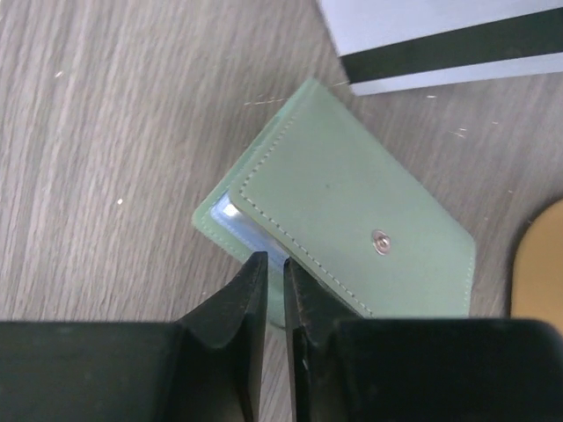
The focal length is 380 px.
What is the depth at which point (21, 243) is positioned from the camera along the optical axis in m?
0.15

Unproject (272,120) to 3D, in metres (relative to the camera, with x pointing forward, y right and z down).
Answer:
(0.159, -0.004, -0.038)

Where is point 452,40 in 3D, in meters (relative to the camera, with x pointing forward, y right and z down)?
(0.125, 0.056, -0.056)

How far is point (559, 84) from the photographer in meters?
0.18

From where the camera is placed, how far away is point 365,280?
11.9 cm

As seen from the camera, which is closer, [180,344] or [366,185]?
[180,344]

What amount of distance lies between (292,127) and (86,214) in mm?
95

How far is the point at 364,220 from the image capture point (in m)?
0.13

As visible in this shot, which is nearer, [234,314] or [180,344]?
[180,344]

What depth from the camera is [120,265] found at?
16.2cm

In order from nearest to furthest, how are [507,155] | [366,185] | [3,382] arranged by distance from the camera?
[3,382]
[366,185]
[507,155]

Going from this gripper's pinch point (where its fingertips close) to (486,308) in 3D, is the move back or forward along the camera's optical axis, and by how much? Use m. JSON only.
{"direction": "forward", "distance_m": 0.050}

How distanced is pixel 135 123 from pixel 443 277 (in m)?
0.14

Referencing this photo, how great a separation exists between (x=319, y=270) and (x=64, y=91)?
119 millimetres

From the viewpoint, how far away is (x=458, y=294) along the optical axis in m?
0.15

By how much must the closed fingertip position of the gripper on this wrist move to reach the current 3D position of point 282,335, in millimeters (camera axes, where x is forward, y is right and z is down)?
(33, 4, 40)

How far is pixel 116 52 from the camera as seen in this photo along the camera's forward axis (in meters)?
0.15

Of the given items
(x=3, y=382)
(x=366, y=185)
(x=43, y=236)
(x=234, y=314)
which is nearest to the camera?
(x=3, y=382)

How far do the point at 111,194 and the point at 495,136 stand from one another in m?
0.18

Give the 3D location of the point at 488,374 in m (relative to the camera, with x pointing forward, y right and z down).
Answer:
(0.031, 0.017, 0.014)

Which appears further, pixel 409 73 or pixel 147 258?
pixel 147 258

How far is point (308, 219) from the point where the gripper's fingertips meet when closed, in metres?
0.04

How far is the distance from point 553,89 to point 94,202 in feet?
0.71

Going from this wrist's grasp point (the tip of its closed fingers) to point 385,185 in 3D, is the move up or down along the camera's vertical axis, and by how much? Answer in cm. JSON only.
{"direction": "up", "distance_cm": 3.0}

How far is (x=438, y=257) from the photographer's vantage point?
0.484ft

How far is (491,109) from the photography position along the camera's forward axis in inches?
7.00

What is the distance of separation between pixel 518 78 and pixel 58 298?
0.23 m
